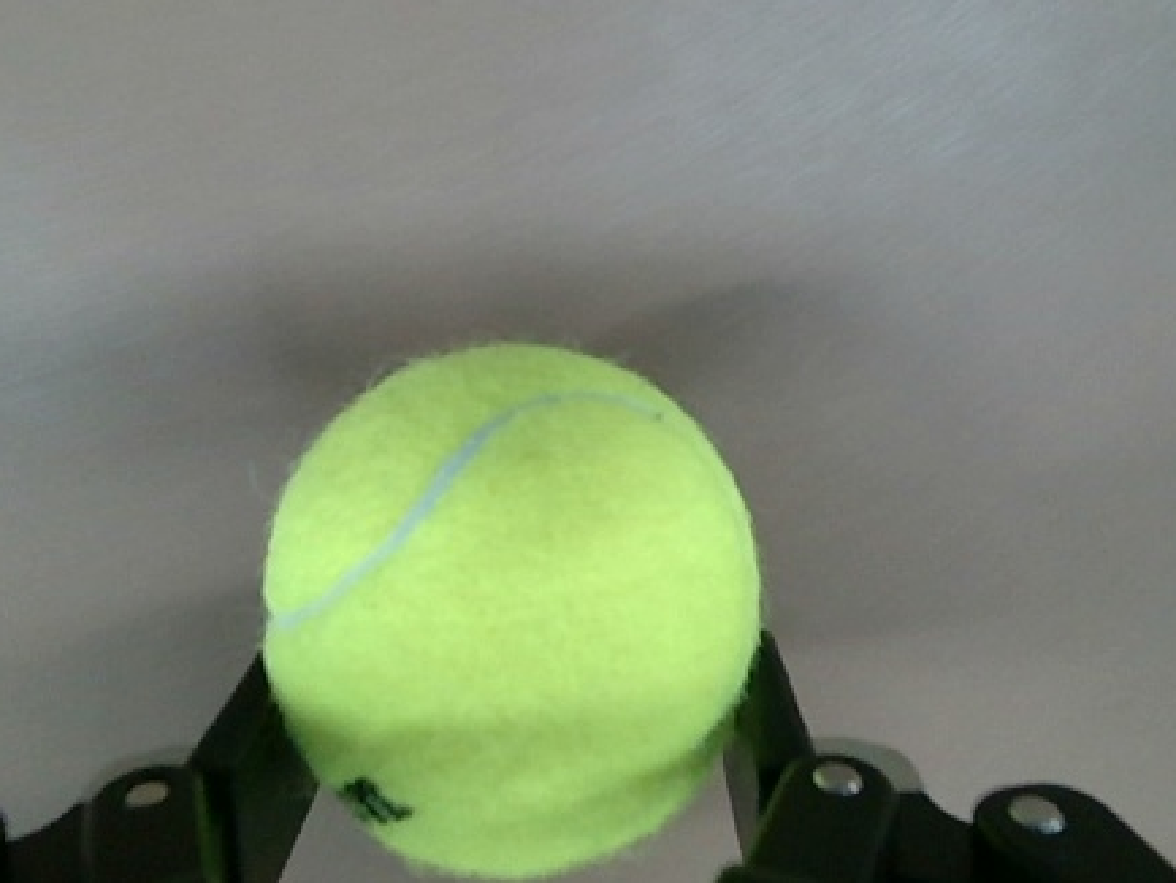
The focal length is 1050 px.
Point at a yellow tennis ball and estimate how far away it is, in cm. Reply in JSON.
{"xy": [513, 602], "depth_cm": 11.6}
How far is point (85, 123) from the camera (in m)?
0.189
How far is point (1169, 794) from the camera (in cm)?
19.1
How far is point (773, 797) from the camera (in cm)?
11.2
